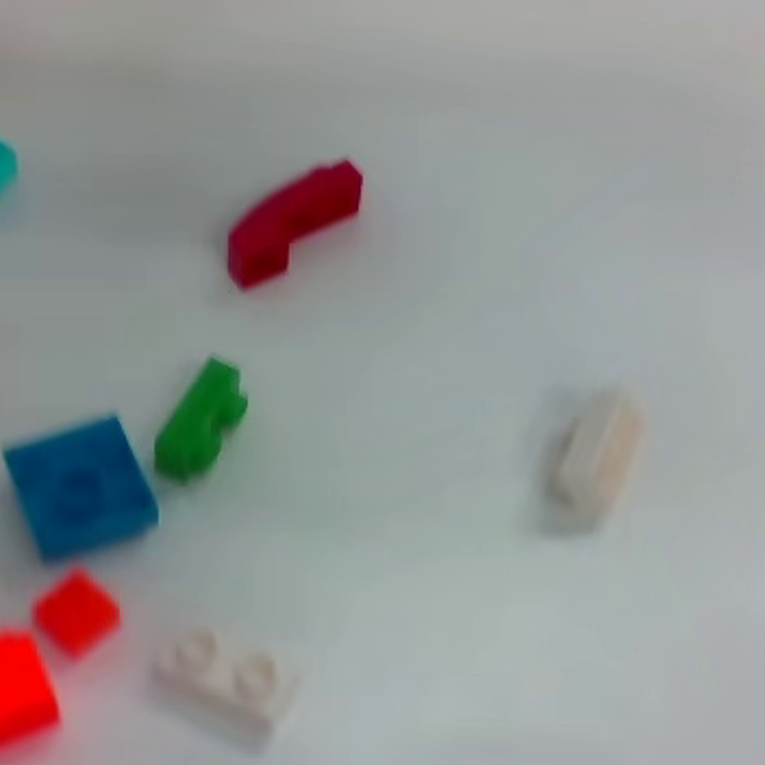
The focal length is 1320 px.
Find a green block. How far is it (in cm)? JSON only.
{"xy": [209, 411], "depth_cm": 34.5}
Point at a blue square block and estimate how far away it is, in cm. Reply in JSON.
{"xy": [83, 490], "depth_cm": 33.7}
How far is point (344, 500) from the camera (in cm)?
34.6
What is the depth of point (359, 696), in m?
0.317
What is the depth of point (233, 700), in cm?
30.7
